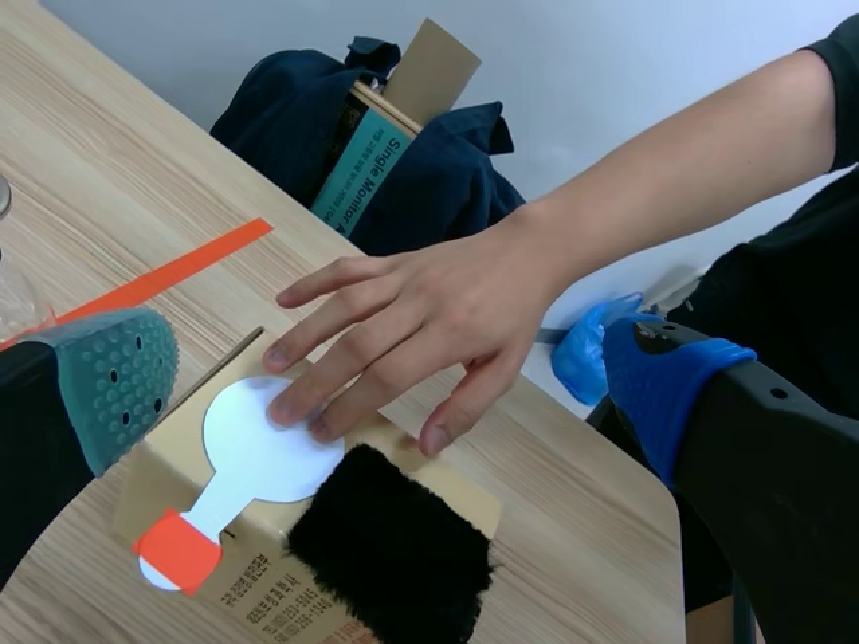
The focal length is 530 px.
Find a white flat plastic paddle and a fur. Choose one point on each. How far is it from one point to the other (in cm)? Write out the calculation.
White flat plastic paddle: at (262, 450), depth: about 24.9 cm
Fur: at (391, 550), depth: about 24.3 cm
Difference in the image plane: about 7.7 cm
Depth difference = 24.9 - 24.3 = 0.6 cm
Distance = sqrt(difference in the image plane^2 + depth difference^2) = sqrt(7.7^2 + 0.6^2) = 7.7 cm
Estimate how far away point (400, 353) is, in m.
0.258
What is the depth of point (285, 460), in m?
0.252
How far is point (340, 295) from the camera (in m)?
0.276
